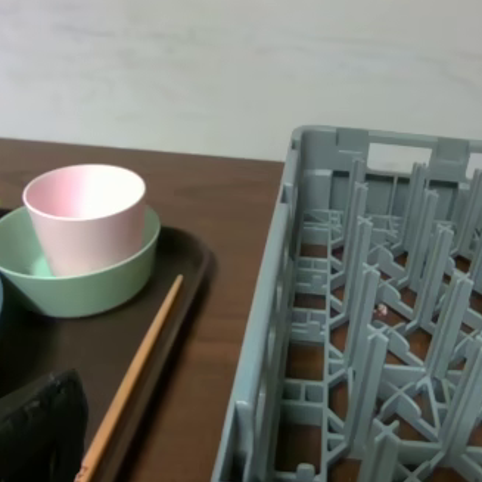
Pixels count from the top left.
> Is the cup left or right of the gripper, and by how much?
Left by 167 millimetres
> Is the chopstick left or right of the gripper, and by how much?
Left by 112 millimetres
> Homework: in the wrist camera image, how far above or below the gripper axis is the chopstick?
Down by 134 millimetres
